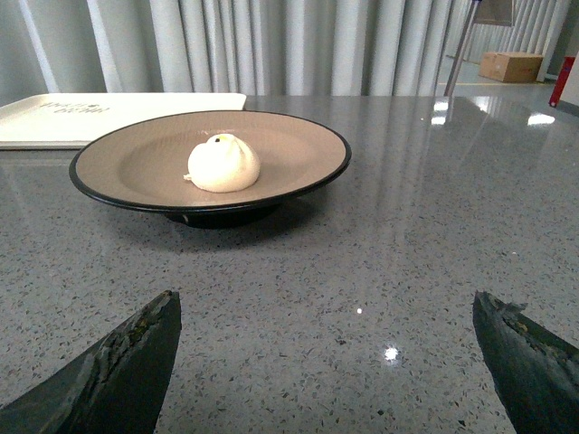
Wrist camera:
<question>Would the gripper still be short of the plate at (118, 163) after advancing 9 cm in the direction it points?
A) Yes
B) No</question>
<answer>A</answer>
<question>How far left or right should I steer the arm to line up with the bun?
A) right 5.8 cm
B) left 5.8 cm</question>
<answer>B</answer>
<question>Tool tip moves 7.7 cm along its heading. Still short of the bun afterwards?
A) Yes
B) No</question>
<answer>A</answer>
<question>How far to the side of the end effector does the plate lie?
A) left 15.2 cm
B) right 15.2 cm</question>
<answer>A</answer>
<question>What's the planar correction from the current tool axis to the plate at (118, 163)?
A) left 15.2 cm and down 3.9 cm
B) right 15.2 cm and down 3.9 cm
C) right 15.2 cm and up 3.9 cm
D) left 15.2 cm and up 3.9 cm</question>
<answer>A</answer>
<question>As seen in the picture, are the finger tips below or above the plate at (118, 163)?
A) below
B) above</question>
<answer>A</answer>
